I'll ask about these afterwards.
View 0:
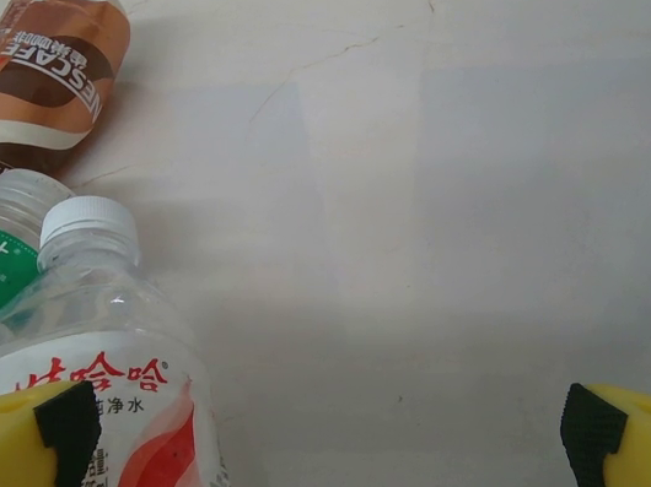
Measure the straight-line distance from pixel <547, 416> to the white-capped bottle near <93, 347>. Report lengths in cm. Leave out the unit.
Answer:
13.1
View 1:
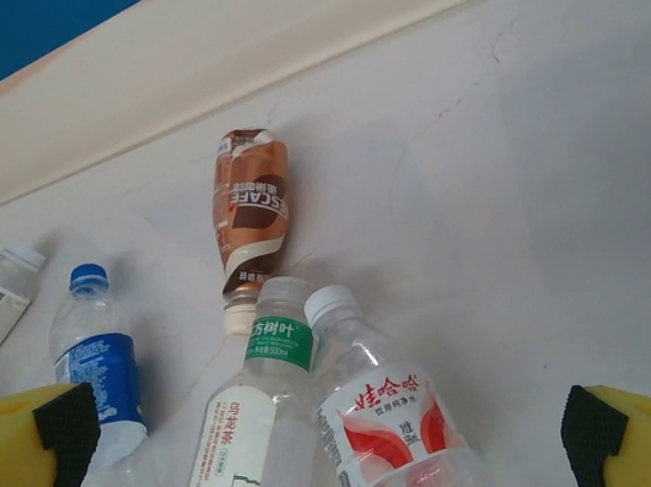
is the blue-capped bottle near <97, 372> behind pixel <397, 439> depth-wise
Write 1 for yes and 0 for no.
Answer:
1
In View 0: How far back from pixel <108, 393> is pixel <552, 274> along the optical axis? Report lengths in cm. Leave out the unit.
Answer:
7.3
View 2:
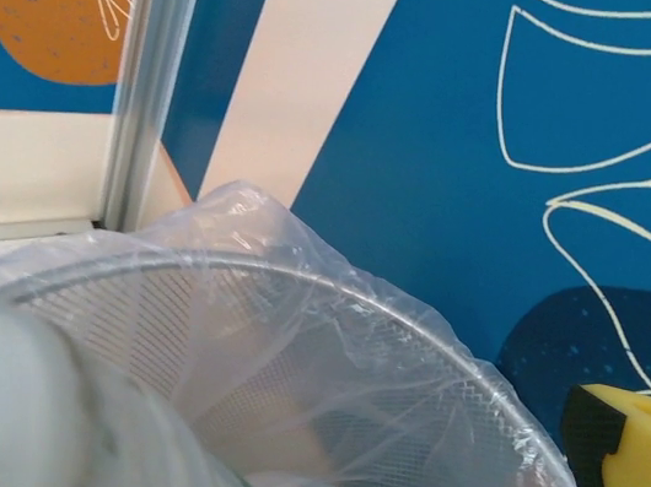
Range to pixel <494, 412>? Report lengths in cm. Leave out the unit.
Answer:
20.1
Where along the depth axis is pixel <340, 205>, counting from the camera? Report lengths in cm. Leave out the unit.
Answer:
28.5
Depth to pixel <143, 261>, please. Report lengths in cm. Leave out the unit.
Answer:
17.7
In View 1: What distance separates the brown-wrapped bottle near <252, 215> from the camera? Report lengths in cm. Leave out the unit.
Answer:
35.2
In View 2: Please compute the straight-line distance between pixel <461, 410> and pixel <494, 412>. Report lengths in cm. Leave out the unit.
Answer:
1.6
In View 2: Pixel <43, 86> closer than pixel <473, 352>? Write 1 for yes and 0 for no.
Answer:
0
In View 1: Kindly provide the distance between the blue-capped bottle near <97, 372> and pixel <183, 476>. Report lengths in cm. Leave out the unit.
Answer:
9.5
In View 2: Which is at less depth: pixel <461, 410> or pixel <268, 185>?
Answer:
pixel <461, 410>
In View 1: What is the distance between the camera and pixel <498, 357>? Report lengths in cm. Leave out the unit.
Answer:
27.2
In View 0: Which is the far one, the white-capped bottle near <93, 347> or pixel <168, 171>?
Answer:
pixel <168, 171>
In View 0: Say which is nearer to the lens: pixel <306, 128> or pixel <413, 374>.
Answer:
pixel <413, 374>
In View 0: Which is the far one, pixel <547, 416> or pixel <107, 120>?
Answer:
pixel <107, 120>
